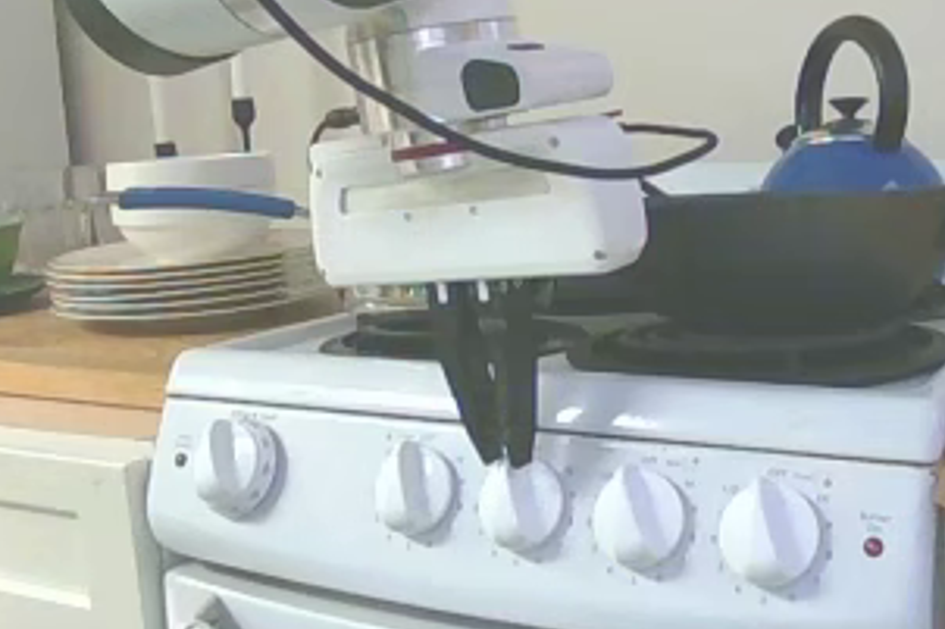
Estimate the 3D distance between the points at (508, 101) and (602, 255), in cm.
8.2
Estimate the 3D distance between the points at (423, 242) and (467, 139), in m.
0.062
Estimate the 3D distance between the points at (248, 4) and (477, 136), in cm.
12.1
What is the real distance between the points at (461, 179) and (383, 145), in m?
0.053
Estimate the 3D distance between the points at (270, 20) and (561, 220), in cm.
15.7
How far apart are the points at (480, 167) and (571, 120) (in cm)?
6.2
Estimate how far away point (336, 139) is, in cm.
67.7
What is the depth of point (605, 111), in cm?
59.0
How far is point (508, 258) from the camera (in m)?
0.600
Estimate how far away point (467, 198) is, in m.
0.609
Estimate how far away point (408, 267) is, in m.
0.642
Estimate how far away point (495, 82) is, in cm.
56.6
